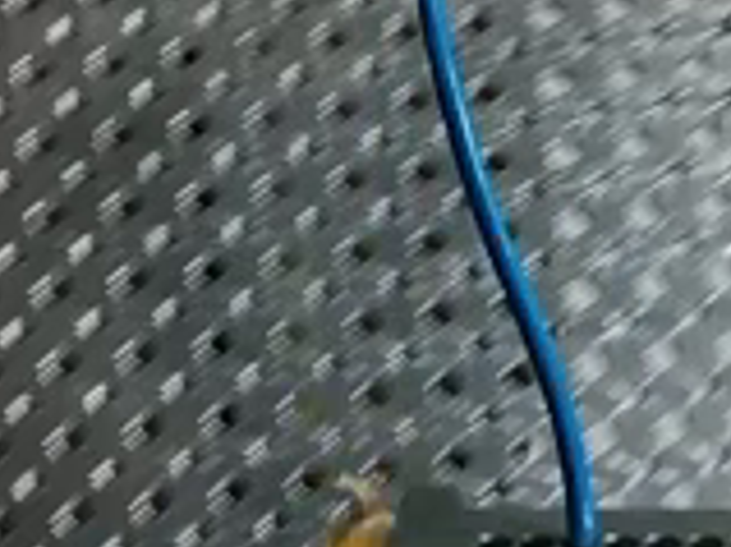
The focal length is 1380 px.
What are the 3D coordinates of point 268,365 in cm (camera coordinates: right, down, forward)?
(-2.6, 2.5, 38.1)

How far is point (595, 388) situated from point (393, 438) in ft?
0.185

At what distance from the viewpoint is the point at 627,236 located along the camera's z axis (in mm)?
378

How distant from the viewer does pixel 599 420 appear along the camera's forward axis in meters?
0.370

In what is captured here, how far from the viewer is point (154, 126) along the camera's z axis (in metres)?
0.396

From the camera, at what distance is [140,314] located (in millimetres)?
387

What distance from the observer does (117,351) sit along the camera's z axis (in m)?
0.386

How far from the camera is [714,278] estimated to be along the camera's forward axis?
375mm

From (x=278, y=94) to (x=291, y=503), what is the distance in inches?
4.41

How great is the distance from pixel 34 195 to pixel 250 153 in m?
0.058

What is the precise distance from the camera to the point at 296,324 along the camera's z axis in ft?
1.257

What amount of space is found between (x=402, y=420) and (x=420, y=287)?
0.121 ft

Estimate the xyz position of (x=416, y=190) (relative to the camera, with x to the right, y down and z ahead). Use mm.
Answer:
(14, -23, 386)

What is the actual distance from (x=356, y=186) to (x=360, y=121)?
0.058ft

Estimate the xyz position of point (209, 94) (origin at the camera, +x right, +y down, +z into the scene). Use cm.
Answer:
(-4.2, -4.8, 39.7)

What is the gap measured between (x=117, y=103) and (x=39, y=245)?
44mm

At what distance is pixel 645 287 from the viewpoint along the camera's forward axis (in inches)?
14.87

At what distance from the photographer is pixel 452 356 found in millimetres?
377
